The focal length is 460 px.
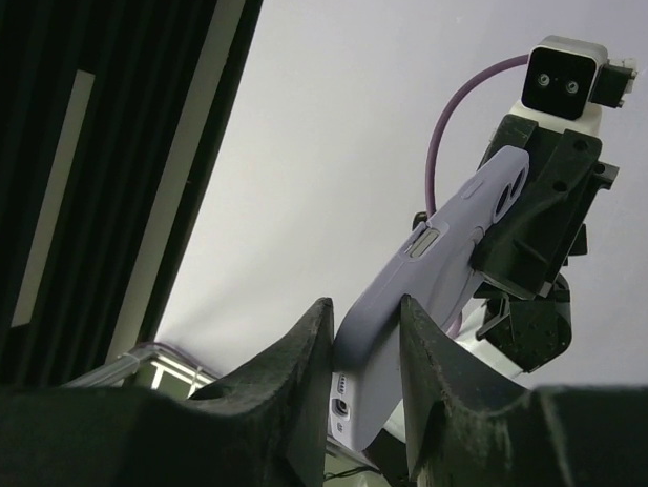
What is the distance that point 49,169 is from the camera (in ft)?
6.438

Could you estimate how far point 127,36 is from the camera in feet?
6.683

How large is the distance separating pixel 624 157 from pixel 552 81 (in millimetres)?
543

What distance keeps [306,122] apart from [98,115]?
5.213 ft

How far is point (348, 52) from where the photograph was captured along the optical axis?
2.630 feet

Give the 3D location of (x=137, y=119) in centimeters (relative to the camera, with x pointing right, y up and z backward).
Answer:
(-88.1, 58.9, -226.0)

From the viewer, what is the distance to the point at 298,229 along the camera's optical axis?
0.872 metres

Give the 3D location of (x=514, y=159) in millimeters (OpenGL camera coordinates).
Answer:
(88, 39, -203)

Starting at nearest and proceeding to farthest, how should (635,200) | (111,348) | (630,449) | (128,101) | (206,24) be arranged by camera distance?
(630,449), (635,200), (128,101), (206,24), (111,348)

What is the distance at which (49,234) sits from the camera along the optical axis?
212.6 centimetres

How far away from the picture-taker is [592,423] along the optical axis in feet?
0.098

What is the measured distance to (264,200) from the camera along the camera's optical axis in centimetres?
88.7

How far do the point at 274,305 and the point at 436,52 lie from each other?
551 mm

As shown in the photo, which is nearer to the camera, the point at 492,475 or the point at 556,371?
the point at 492,475

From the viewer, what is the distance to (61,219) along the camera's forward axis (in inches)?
85.56

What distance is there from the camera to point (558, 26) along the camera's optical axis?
694mm

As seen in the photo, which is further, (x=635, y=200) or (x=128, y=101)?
(x=128, y=101)

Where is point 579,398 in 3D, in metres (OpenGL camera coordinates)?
(0.019, -0.011, -0.031)

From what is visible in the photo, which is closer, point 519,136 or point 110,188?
point 519,136

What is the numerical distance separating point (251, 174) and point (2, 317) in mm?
1774

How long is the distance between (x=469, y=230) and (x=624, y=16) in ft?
2.357

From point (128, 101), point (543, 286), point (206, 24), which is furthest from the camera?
point (206, 24)
